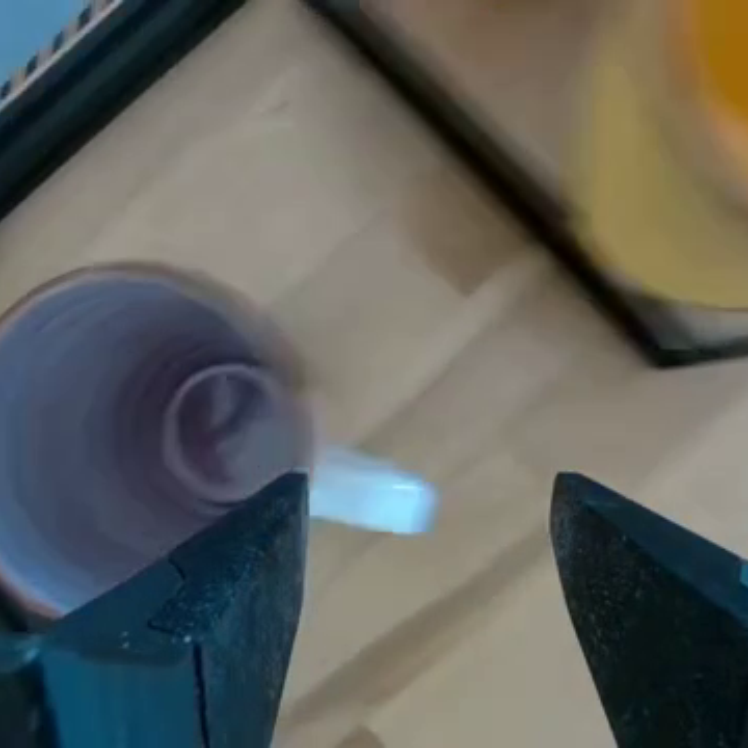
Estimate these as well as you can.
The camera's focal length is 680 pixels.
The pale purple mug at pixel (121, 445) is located 14.1 cm from the end effector's fingertips.
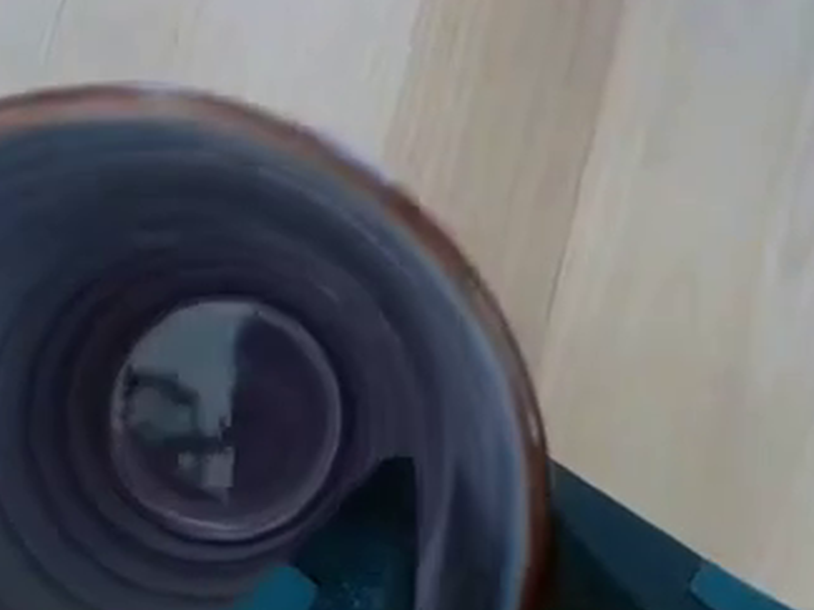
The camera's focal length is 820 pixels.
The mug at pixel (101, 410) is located 9.3 cm from the end effector's fingertips.
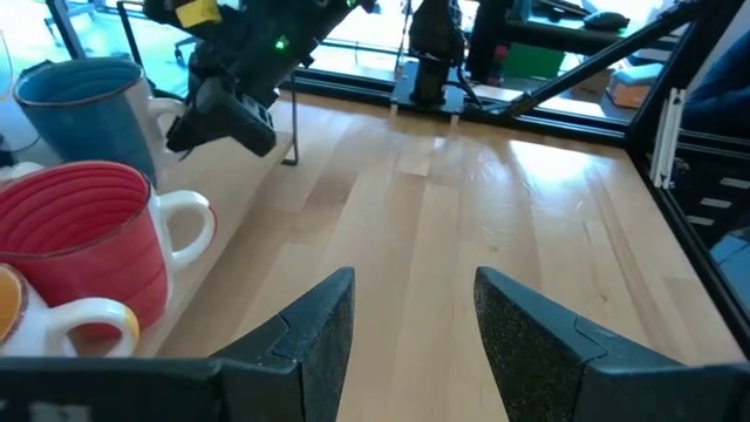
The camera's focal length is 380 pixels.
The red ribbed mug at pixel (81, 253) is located 19.3 cm from the end effector's fingertips.
